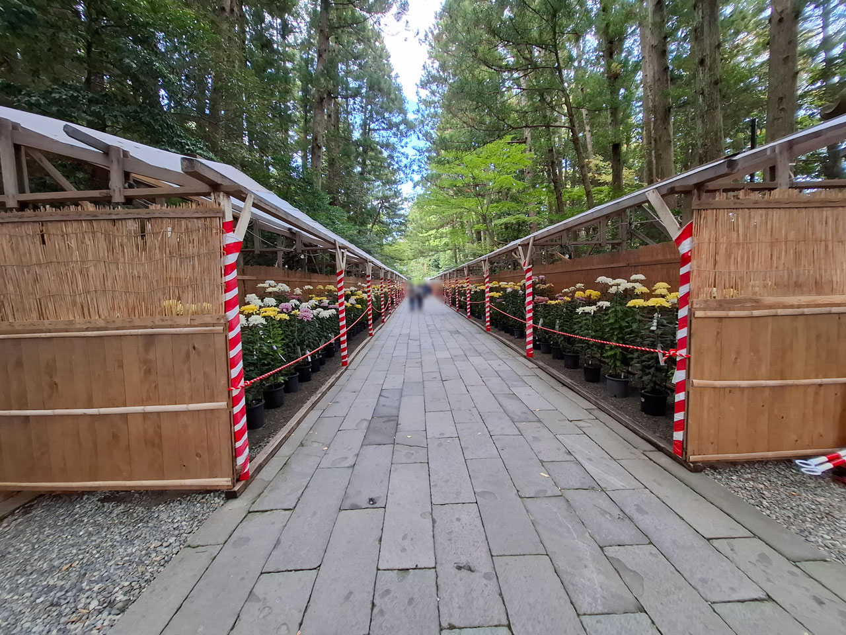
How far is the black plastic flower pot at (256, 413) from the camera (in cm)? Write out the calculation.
Edges: (255, 400), (256, 429)
True size: about 30.3 cm
Apparent size = sqrt((256 - 255)^2 + (429 - 400)^2) = 29 px
Focal length: about 340 px
Depth = focal length * true size / apparent size = 340 * 30.3 / 29 = 355.2 cm
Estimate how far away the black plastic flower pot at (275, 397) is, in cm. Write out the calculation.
Edges: (273, 384), (273, 408)
True size: about 28.7 cm
Apparent size = 408 - 384 = 24 px
Depth = focal length * true size / apparent size = 340 * 28.7 / 24 = 406.6 cm
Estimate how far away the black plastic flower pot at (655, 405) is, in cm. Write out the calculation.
Edges: (640, 404), (667, 404)
True size: about 28.8 cm
Apparent size = 667 - 640 = 27 px
Depth = focal length * true size / apparent size = 340 * 28.8 / 27 = 362.7 cm
